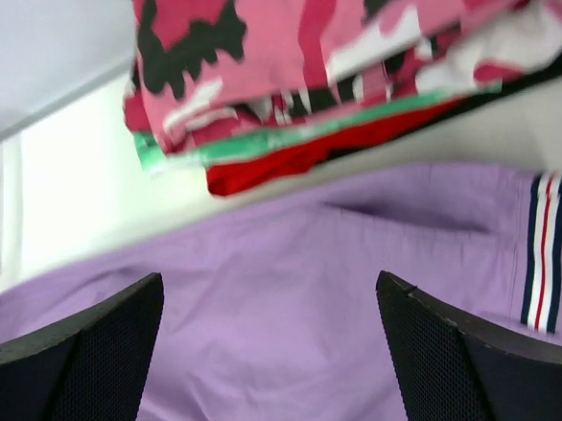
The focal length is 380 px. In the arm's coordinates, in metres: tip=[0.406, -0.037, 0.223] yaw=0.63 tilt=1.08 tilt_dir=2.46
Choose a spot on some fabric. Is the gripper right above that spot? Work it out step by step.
Fabric: at (459, 58)
Spot straight below the gripper: (361, 284)
Error right in the picture ≈ 0.081 m
Error up in the picture ≈ 0.145 m
Picture right, in the arm's axes = (cos(yaw), sin(yaw)) = (cos(0.63), sin(0.63)) = (0.808, 0.589)
Picture up, in the arm's axes = (-sin(yaw), cos(yaw)) = (-0.589, 0.808)
Move = error right · picture right + error up · picture up = 0.081 · (0.808, 0.589) + 0.145 · (-0.589, 0.808) = (-0.020, 0.165) m
New position = tip + move = (0.406, -0.037) + (-0.020, 0.165) = (0.386, 0.128) m
Distance to move = √((-0.020)² + 0.165²) = 0.166 m
Lined up (within 0.02 m)? 0.166 ≥ 0.02, so no
